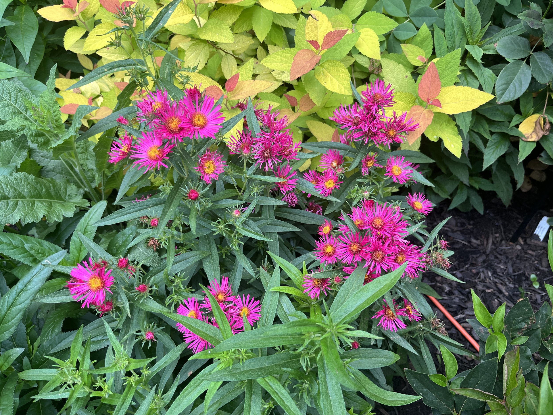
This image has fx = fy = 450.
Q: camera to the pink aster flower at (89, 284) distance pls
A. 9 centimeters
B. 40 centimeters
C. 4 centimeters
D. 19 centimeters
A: B
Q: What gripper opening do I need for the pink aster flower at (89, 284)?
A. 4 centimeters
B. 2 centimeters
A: A
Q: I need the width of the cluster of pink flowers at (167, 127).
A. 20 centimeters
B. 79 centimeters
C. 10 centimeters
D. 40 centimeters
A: C
